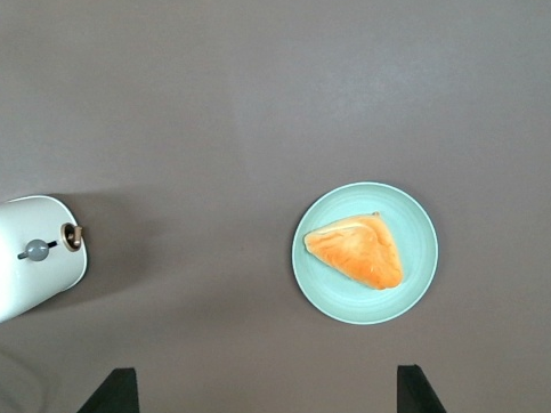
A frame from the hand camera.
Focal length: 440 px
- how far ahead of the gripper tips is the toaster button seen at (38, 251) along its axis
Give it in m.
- 0.315 metres forward.
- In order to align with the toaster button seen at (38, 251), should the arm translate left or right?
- Left, judging by the image.
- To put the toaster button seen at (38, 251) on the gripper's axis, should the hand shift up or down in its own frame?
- The gripper should go down.
